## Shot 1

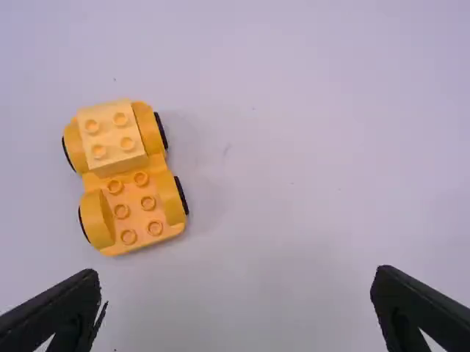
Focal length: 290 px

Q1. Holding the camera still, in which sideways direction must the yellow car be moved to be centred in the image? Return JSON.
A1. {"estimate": "right"}

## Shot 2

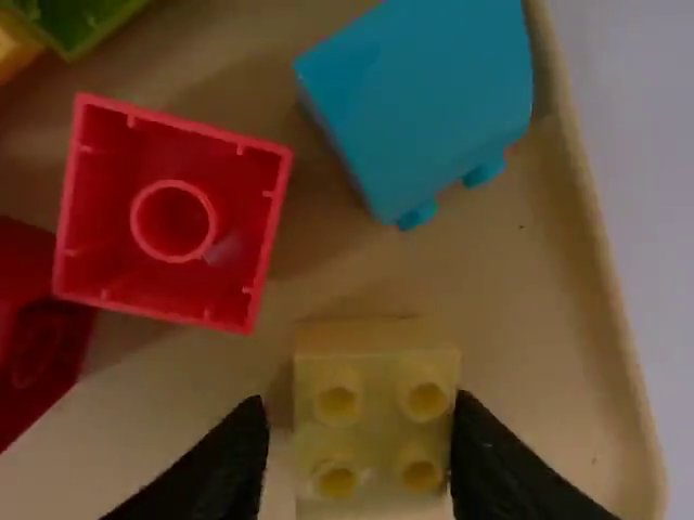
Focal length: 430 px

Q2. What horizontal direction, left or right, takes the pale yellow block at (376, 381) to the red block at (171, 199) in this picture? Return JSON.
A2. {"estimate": "left"}

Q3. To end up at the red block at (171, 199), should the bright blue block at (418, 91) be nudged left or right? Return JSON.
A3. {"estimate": "left"}

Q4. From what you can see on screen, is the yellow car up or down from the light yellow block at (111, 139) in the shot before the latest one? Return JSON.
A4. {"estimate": "down"}

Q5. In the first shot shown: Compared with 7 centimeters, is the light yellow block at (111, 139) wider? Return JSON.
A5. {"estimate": false}

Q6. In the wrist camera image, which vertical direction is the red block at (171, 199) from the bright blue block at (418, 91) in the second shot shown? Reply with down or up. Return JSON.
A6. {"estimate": "down"}

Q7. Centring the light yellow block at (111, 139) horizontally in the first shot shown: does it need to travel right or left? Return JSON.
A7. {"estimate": "right"}

